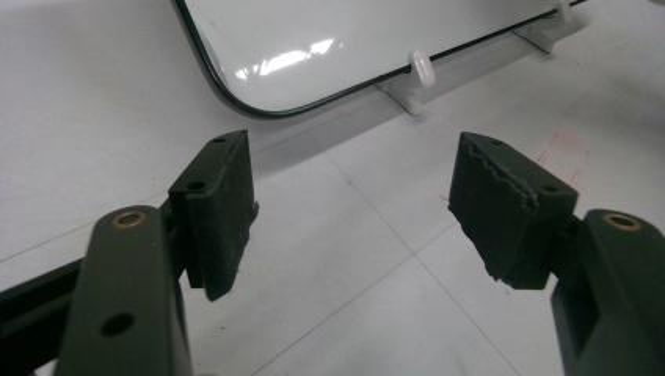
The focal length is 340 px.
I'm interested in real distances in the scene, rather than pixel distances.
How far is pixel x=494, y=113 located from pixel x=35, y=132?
275 mm
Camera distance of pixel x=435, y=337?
144 mm
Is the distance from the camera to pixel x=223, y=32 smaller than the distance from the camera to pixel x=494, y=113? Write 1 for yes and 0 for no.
1
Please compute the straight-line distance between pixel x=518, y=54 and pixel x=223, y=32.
255 mm
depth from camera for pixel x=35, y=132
172 mm
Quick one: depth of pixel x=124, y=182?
164 mm
